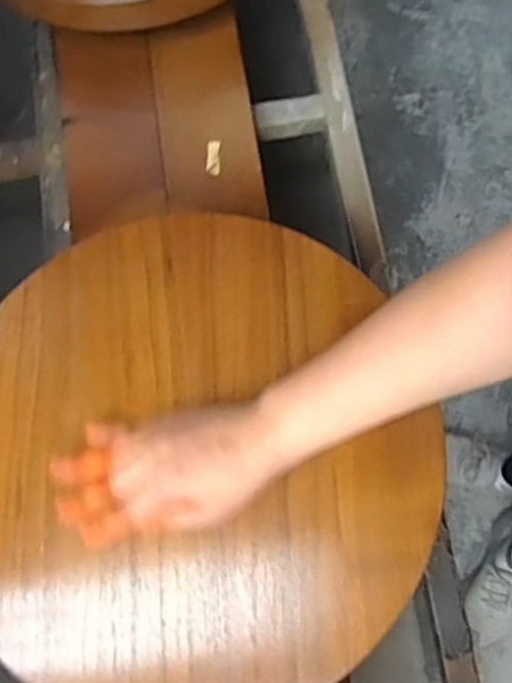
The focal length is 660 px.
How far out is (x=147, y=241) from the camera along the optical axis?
0.594 metres

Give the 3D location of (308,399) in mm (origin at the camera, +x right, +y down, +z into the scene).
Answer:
(39, 41, 472)

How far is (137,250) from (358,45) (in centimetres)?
127.7

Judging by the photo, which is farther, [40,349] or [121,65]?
[121,65]

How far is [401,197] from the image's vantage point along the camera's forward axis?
155.1 centimetres

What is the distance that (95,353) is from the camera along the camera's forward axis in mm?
566

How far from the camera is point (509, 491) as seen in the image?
1.255 metres

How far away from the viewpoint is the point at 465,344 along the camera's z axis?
0.422 metres

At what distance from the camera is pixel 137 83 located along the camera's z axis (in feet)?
2.427

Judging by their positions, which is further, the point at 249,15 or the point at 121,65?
the point at 249,15

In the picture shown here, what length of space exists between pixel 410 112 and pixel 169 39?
3.222ft

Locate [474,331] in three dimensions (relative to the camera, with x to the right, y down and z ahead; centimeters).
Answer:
(14.0, -0.7, 41.3)

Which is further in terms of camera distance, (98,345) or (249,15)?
(249,15)

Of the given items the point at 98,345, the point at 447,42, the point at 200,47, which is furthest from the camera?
the point at 447,42

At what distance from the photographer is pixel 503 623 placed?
1238mm

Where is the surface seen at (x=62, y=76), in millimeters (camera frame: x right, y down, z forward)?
(-216, -300, 752)

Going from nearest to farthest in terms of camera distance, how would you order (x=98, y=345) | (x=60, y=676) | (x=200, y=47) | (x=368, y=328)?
(x=368, y=328) → (x=60, y=676) → (x=98, y=345) → (x=200, y=47)

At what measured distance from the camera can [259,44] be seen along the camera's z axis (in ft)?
3.869

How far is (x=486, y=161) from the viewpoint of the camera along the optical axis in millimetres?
1528

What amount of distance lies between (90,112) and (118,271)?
25.4 cm

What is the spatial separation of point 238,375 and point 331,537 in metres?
0.151

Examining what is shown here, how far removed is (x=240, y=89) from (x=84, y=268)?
11.63 inches

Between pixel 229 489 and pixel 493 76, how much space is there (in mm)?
1459
